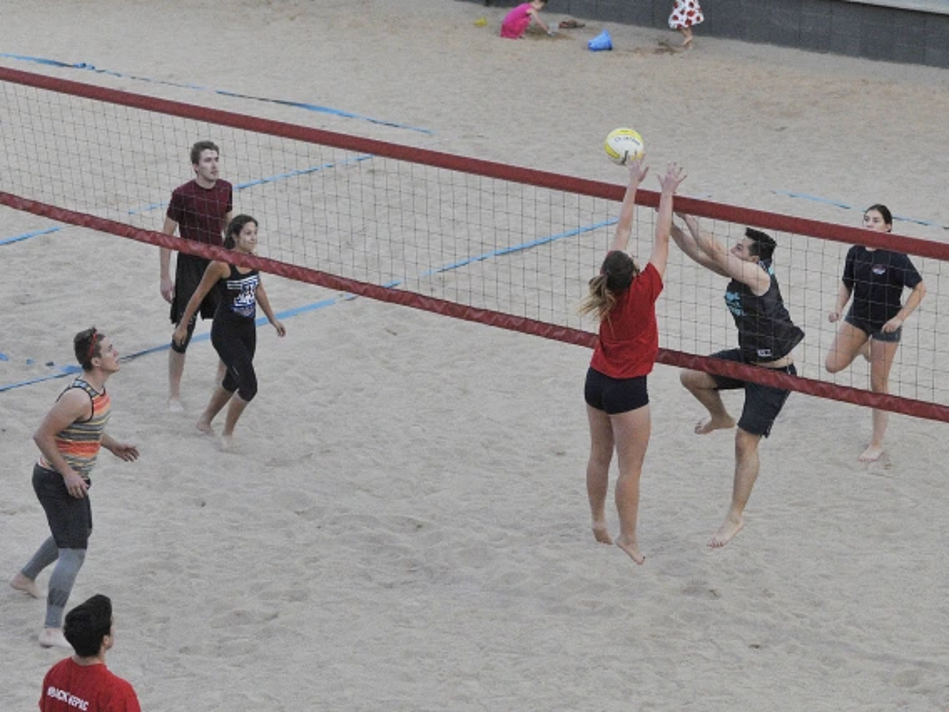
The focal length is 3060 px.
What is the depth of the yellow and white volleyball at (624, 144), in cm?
1558.6
